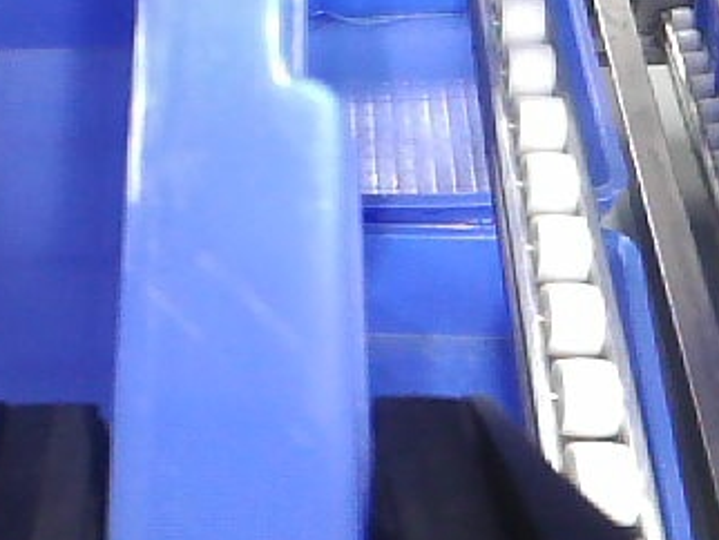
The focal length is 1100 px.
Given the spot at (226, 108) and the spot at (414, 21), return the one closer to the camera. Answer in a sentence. Comparing how far the spot at (226, 108) and the spot at (414, 21) are from the camera, the nearer is the spot at (226, 108).
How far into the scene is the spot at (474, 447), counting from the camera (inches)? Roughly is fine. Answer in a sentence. Along the camera's viewing axis, the spot at (474, 447) is 4 inches out.
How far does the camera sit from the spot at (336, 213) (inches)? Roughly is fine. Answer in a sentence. In camera coordinates, the spot at (336, 213) has a depth of 4 inches.
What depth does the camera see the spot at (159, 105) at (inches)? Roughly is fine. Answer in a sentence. The distance between the lens and the spot at (159, 105) is 4 inches.
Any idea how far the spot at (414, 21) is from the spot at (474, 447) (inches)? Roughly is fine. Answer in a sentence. A straight line from the spot at (414, 21) to the spot at (474, 447) would be 46 inches long.
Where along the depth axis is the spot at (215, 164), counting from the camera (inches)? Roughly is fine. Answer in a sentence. The spot at (215, 164) lies at roughly 4 inches from the camera.
